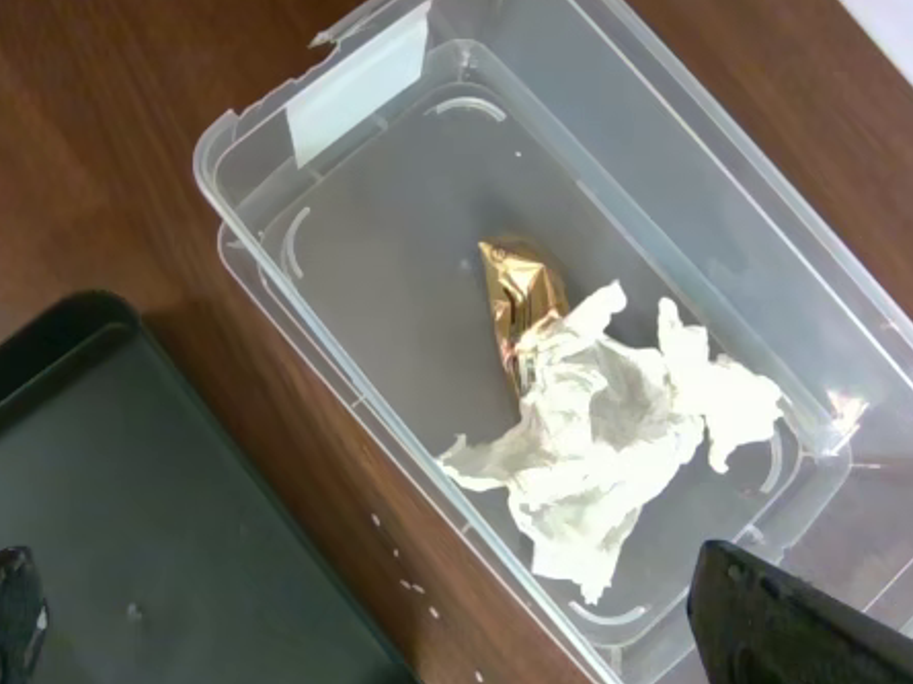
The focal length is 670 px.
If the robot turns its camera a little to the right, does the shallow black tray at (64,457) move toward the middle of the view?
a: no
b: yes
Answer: a
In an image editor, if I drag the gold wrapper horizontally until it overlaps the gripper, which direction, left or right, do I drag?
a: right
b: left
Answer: b
